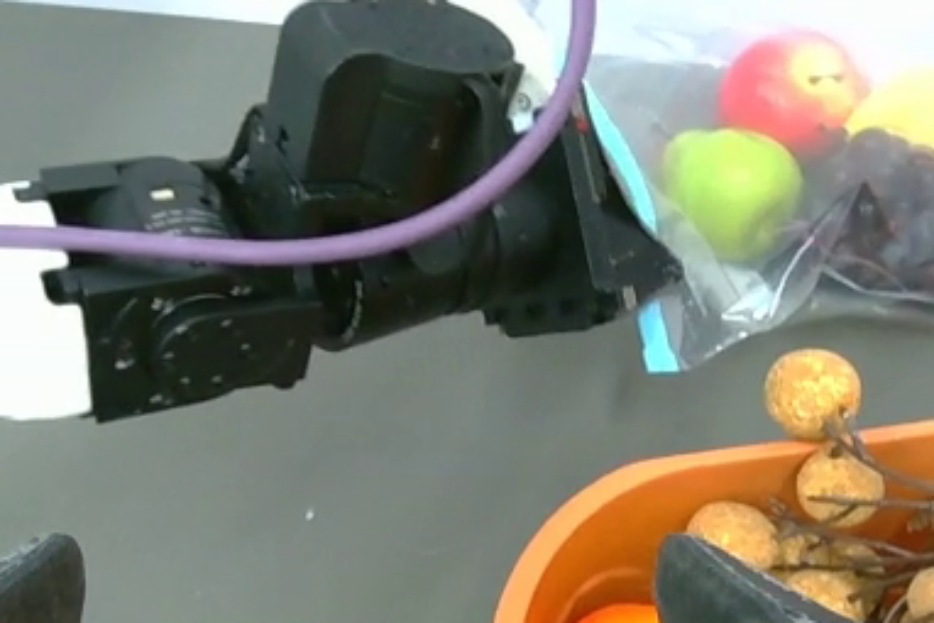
[request] In a 180-degree rotated copy of this photo, is the gripper to the right of the green fruit @ (x=737, y=182)?
[reply] yes
[request] Should someone behind the camera, looking the same way, grab the green fruit @ (x=737, y=182) with their right or left hand if they want to reach across their body?
[reply] left
